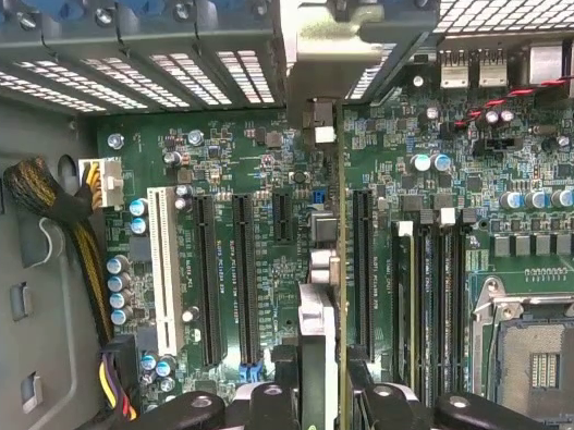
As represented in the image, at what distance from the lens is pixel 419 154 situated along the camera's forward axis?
21.9cm

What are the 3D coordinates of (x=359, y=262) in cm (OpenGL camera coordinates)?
(3.8, -2.5, -22.2)

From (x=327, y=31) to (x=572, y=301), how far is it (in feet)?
0.631

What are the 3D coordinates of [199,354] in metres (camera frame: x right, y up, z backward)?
(-0.047, -0.076, -0.231)

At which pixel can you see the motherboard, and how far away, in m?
[222, 157], 0.224 m

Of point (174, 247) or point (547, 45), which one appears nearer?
point (547, 45)

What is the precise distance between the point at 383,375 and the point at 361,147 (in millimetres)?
121

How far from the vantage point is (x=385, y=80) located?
172 mm

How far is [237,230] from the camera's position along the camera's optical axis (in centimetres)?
22.3

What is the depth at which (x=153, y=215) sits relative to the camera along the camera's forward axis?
214 millimetres

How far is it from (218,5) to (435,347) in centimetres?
19.4

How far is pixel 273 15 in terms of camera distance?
112 millimetres

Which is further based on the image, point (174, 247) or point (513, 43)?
point (174, 247)

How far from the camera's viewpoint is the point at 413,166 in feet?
0.720

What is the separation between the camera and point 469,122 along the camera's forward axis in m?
0.196

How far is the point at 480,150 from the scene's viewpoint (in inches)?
8.37

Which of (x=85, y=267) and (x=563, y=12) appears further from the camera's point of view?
(x=85, y=267)

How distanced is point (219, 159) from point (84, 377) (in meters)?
0.130
